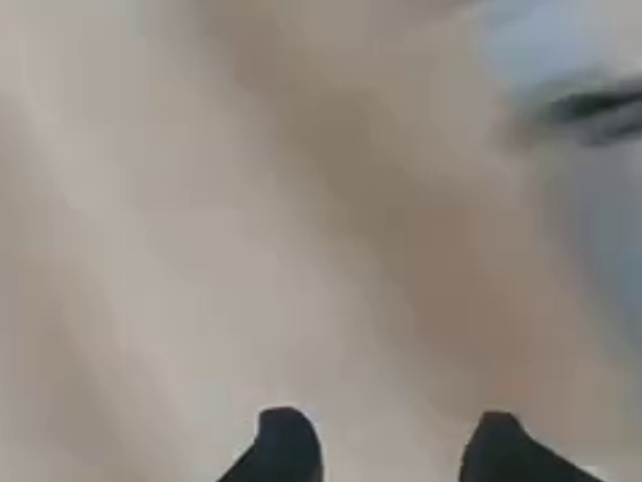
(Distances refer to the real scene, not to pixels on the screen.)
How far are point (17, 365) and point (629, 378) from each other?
15.6cm

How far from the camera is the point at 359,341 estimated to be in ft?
0.73

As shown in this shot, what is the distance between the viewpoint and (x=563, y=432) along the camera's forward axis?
215mm

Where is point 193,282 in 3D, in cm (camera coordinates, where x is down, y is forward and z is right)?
(1.1, 22.6, -3.3)

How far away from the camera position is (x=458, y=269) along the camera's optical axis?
235mm

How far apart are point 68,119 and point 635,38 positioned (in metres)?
0.18

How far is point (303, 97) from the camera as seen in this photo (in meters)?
0.26

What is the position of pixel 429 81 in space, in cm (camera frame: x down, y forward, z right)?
(-4.8, 26.6, 3.3)

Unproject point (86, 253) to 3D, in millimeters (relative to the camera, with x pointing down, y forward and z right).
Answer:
(3, 227, -62)

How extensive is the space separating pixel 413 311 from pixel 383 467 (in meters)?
0.04

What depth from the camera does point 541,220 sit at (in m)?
0.24

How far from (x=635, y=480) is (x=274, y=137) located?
133mm

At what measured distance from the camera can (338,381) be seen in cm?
21.6

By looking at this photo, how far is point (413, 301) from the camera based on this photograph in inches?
9.01

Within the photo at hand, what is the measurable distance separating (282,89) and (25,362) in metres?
0.11

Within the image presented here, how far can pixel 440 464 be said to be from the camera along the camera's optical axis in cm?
20.8

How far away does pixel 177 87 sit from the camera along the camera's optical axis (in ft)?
0.84

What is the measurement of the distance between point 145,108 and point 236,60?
0.105 feet
